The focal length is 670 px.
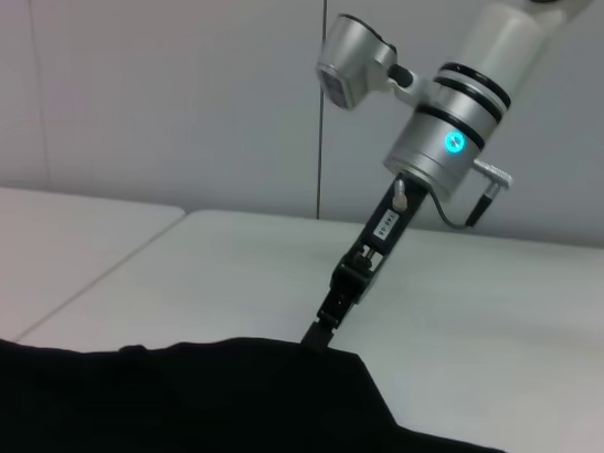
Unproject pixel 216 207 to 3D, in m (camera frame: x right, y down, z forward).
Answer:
(-0.113, -0.026, 0.890)

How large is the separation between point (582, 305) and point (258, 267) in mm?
311

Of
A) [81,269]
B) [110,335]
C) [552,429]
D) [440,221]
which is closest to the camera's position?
[552,429]

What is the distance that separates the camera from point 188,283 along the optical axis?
2.133ft

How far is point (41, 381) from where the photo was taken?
0.47 meters

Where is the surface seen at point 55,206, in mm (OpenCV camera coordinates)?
(-314, -26, 861)

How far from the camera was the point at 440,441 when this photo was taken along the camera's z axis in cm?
41.7

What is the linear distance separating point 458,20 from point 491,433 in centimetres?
48.7

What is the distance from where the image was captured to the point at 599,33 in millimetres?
729

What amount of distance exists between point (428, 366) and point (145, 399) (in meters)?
0.21

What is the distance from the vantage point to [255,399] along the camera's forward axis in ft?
1.47

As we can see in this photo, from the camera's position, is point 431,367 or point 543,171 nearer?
point 431,367

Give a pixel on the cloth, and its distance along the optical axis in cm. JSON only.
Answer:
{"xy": [172, 420], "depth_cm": 42.8}

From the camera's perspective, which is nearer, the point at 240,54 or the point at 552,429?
the point at 552,429

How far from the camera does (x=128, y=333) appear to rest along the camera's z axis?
553mm

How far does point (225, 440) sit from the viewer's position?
411 mm

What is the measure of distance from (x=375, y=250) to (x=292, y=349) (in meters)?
0.11

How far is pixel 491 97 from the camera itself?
0.45m
